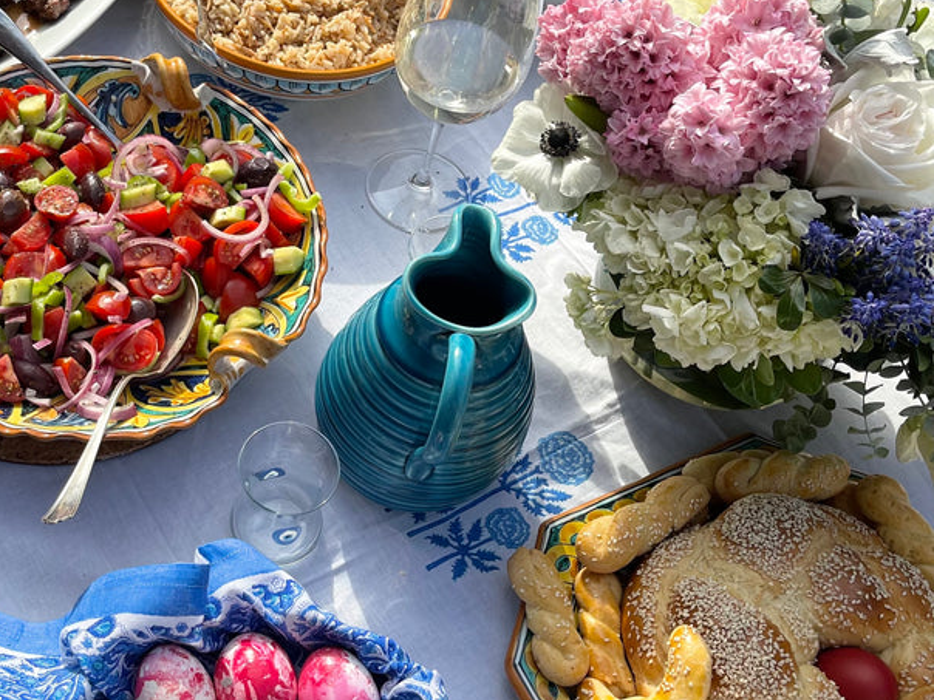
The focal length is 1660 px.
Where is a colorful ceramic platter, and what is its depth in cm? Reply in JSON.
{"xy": [149, 397], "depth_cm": 100.4}
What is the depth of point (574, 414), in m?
1.07
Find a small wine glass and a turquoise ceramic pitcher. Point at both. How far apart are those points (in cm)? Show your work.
Small wine glass: at (460, 54), depth ≈ 105.7 cm
Turquoise ceramic pitcher: at (435, 374), depth ≈ 92.7 cm
Difference in the image plane ≈ 20.0 cm
Depth difference = 105.7 - 92.7 = 13.0 cm
Total distance = √(difference in the image plane² + depth difference²) = √(20.0² + 13.0²) = 23.9 cm
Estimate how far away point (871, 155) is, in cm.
89.9
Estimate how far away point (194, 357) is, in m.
1.03
